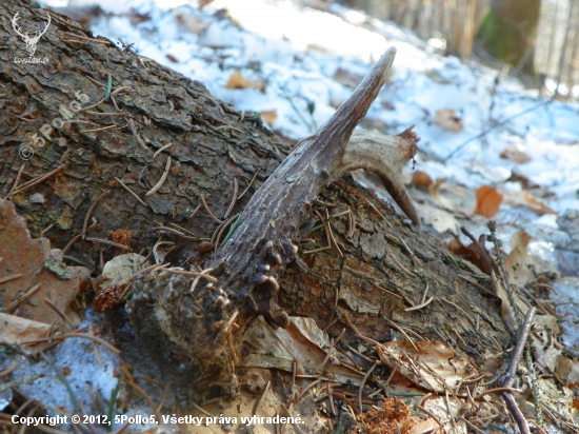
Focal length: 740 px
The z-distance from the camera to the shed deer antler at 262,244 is thirty-two centimetres.
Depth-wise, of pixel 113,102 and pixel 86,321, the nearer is pixel 86,321.
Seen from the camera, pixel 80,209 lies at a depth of thirty-four centimetres.
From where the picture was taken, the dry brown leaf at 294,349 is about thirty-three centimetres away.
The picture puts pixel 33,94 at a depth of thirty-four centimetres.
